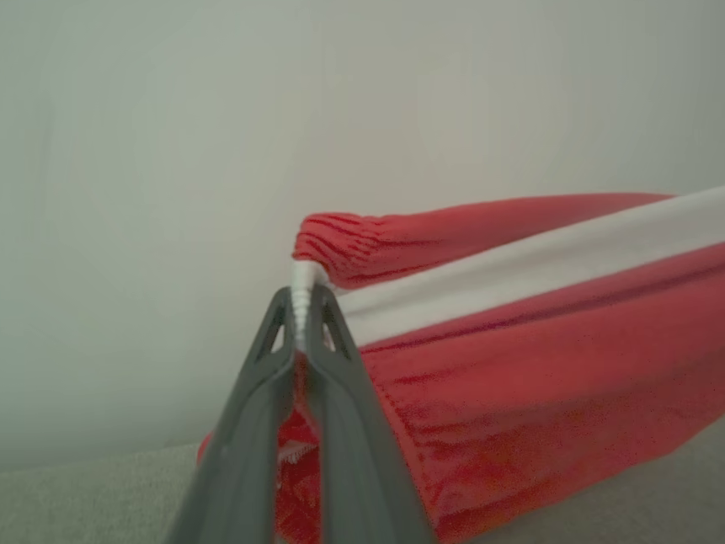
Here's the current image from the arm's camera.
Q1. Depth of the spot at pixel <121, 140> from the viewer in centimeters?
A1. 24.7 cm

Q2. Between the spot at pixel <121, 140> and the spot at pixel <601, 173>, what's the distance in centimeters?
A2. 42.9 cm

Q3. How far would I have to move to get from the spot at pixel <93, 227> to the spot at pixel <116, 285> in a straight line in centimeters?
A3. 4.8 cm

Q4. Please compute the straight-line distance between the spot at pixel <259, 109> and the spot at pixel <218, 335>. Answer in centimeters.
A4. 18.3 cm

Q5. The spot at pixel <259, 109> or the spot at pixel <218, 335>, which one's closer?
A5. the spot at pixel <259, 109>

